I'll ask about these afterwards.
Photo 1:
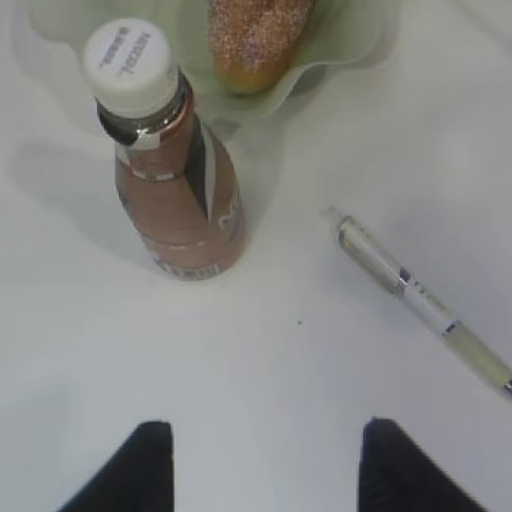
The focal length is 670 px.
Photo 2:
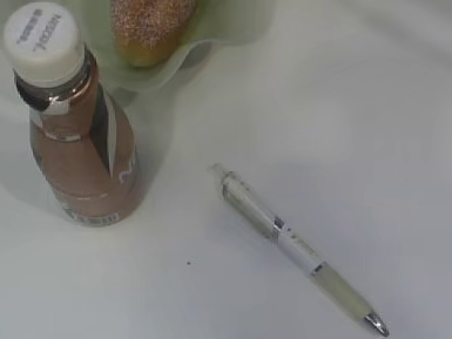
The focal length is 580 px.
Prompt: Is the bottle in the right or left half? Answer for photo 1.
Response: Left.

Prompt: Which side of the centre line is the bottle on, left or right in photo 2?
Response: Left.

